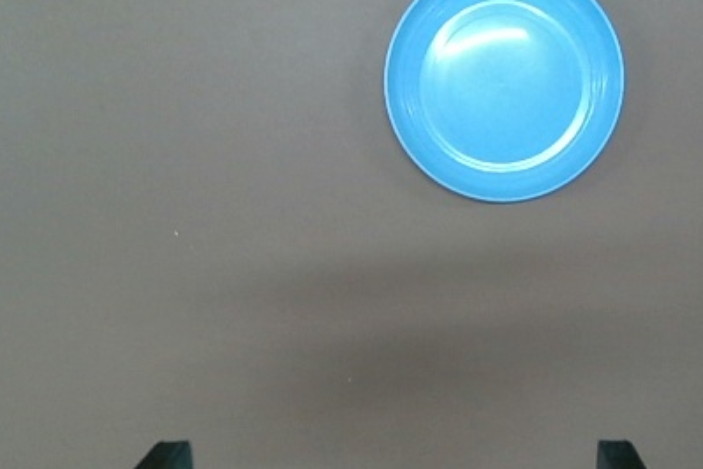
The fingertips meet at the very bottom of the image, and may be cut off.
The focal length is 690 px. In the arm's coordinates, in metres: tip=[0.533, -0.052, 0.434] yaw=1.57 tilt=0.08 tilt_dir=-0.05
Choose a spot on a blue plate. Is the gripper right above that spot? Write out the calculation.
Blue plate: pixel (503, 67)
Where the gripper would land: (430, 187)
Error right in the image ≈ 0.062 m
Error up in the image ≈ 0.101 m
Image right, in the arm's axes = (cos(yaw), sin(yaw)) = (cos(1.57), sin(1.57)) = (0.001, 1.000)
Image up, in the arm's axes = (-sin(yaw), cos(yaw)) = (-1.000, 0.001)
Move = error right × image right + error up × image up = 0.062 × (0.001, 1.000) + 0.101 × (-1.000, 0.001) = (-0.101, 0.062) m
Target = tip + move = (0.533, -0.052) + (-0.101, 0.062) = (0.432, 0.010) m
Distance to move = √((-0.101)² + 0.062²) = 0.119 m
Lined up (within 0.02 m)? 0.119 ≥ 0.02, so no
